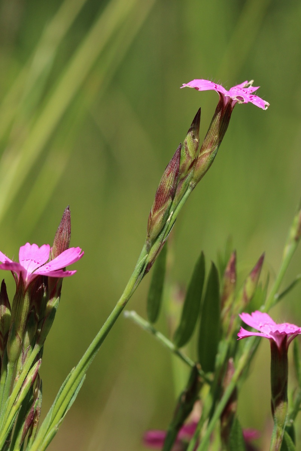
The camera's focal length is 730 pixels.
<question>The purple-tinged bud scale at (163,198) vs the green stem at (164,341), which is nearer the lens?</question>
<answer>purple-tinged bud scale</answer>
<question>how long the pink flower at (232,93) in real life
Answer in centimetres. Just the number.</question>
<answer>1.5</answer>
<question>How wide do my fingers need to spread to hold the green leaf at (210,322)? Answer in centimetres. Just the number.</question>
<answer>0.3</answer>
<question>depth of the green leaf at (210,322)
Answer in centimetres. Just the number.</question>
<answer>13.8</answer>
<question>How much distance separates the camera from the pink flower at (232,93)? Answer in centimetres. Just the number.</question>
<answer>12.1</answer>
